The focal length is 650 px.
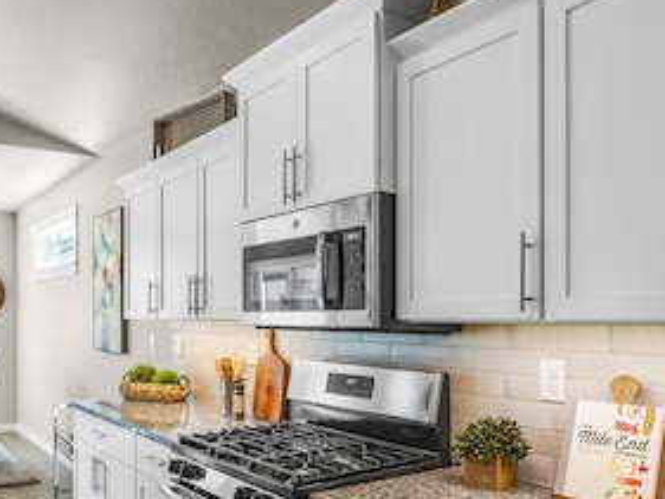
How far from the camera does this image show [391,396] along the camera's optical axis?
225 cm

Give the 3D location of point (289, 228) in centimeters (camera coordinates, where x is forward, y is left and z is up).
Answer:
(234, 17, 6)

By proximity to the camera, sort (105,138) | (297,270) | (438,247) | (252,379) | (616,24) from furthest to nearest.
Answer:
(105,138), (252,379), (297,270), (438,247), (616,24)

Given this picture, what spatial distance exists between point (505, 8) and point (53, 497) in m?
4.06

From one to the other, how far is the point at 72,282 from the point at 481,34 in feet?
14.7

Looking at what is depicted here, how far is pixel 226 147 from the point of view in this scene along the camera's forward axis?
2.92 metres

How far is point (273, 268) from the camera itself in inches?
96.1

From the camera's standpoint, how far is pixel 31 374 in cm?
644

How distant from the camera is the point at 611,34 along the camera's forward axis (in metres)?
1.64

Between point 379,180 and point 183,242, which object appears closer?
point 379,180

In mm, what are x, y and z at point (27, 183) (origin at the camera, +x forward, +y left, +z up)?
(5769, 2832, 614)

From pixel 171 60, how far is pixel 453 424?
2319 millimetres

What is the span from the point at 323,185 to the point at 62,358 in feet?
14.1

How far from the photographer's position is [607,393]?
1.84 meters

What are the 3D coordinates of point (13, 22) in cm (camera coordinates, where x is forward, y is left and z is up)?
(342, 171, 120)

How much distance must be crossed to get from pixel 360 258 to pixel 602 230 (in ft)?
2.30

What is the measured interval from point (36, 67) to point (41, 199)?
287 centimetres

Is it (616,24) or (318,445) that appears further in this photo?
(318,445)

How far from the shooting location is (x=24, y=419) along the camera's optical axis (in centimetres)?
665

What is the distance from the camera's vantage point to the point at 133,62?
3.52 m

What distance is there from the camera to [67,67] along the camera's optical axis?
3.72 meters

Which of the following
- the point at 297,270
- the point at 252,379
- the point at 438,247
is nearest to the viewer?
the point at 438,247

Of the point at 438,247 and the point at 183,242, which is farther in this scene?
the point at 183,242
